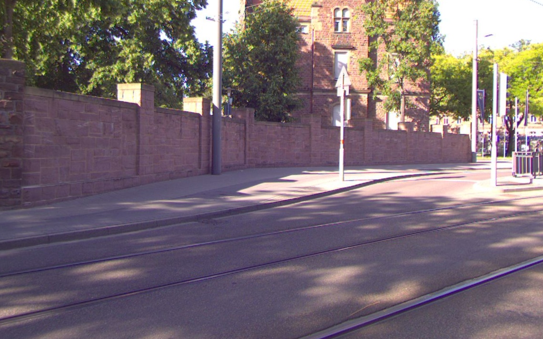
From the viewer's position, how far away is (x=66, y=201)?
9280 millimetres

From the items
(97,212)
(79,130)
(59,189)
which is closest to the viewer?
(97,212)

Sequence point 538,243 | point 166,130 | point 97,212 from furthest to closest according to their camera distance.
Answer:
point 166,130 → point 97,212 → point 538,243

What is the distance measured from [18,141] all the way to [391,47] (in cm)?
4132

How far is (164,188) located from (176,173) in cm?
330

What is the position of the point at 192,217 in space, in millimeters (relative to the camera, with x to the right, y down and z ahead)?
(-1543, 877, 8981)

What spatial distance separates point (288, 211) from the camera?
1008 centimetres

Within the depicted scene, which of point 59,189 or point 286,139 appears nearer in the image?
point 59,189

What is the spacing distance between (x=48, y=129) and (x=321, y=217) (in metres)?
5.87

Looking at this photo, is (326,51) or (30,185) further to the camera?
(326,51)

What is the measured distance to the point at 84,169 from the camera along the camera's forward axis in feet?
34.4

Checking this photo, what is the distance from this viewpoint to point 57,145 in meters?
9.62

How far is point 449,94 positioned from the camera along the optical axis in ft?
204

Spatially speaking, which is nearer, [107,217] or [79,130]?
[107,217]

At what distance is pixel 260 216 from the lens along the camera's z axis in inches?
365

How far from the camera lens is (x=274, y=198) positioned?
11492mm

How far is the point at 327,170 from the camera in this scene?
786 inches

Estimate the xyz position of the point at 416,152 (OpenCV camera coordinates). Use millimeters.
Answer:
(9705, -1148, 32972)

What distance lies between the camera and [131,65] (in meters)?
30.9

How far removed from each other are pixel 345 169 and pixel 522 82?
42036 millimetres

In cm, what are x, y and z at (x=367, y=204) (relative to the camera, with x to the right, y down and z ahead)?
(221, 77, 1133)

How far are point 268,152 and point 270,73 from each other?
5236 mm

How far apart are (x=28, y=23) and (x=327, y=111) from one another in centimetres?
2974
